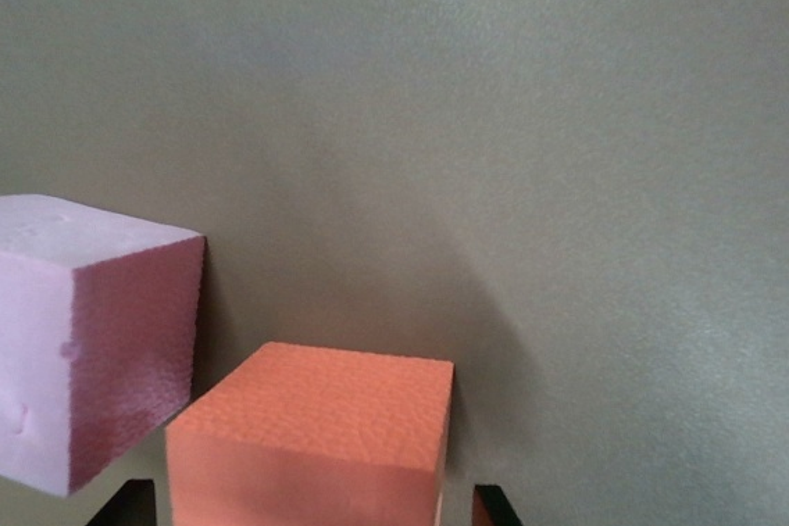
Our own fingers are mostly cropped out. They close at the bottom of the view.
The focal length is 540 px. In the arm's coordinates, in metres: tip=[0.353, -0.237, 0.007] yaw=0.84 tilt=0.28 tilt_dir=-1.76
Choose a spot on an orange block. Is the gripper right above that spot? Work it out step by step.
Orange block: at (311, 504)
Where the gripper would land: (315, 511)
Offset right in the picture ≈ 0.015 m
Offset up in the picture ≈ 0.033 m
Picture right, in the arm's axes = (cos(yaw), sin(yaw)) = (cos(0.84), sin(0.84)) = (0.667, 0.745)
Picture up, in the arm's axes = (-sin(yaw), cos(yaw)) = (-0.745, 0.667)
Move = offset right × picture right + offset up × picture up = 0.015 × (0.667, 0.745) + 0.033 × (-0.745, 0.667) = (-0.015, 0.033) m
New position = tip + move = (0.353, -0.237) + (-0.015, 0.033) = (0.338, -0.204) m
Length of the move = √((-0.015)² + 0.033²) = 0.036 m
Lined up (within 0.02 m)? 0.036 ≥ 0.02, so no
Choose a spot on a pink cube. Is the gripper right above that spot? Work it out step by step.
Pink cube: at (39, 346)
Where the gripper would land: (315, 511)
Offset right in the picture ≈ -0.048 m
Offset up in the picture ≈ 0.063 m
Picture right, in the arm's axes = (cos(yaw), sin(yaw)) = (cos(0.84), sin(0.84)) = (0.667, 0.745)
Picture up, in the arm's axes = (-sin(yaw), cos(yaw)) = (-0.745, 0.667)
Move = offset right × picture right + offset up × picture up = -0.048 × (0.667, 0.745) + 0.063 × (-0.745, 0.667) = (-0.079, 0.006) m
New position = tip + move = (0.353, -0.237) + (-0.079, 0.006) = (0.274, -0.231) m
Length of the move = √((-0.079)² + 0.006²) = 0.079 m
Lined up (within 0.02 m)? 0.079 ≥ 0.02, so no
